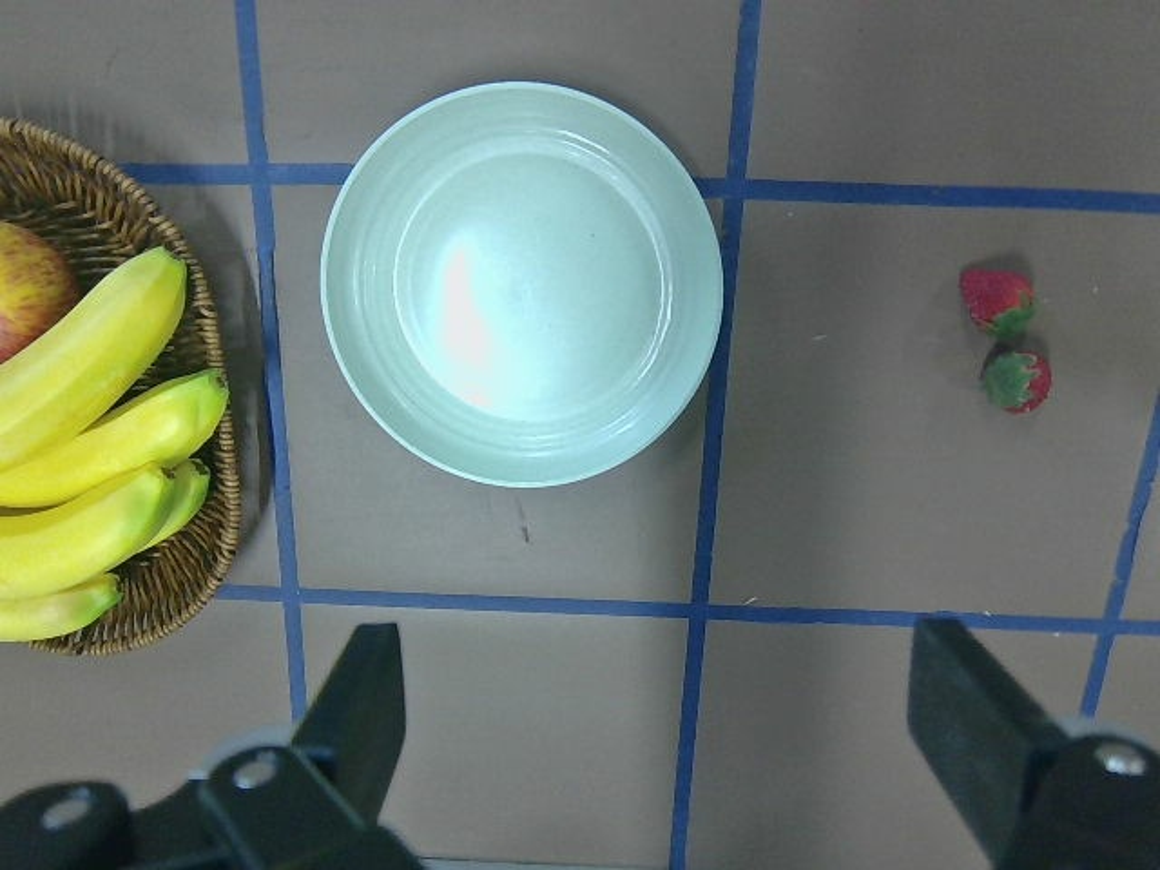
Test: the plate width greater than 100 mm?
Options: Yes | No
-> Yes
